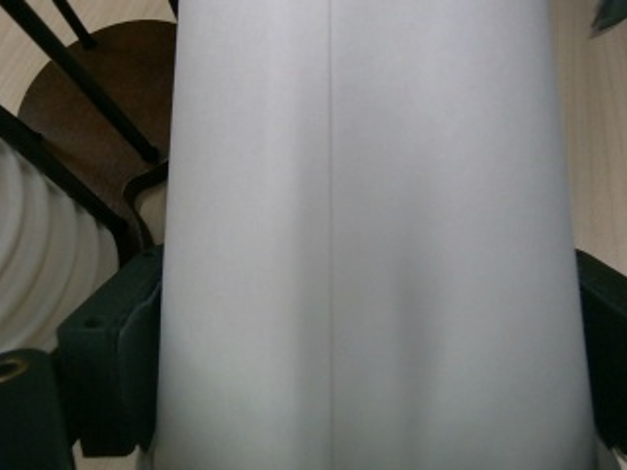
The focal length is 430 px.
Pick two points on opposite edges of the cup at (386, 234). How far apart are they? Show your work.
Actual size ≈ 6.0 cm
Edge pixels: (167, 234), (571, 234)
Apparent size = 571 − 167 = 404 px
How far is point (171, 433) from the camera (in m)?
0.061
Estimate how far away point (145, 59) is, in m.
0.221
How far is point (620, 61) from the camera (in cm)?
20.0
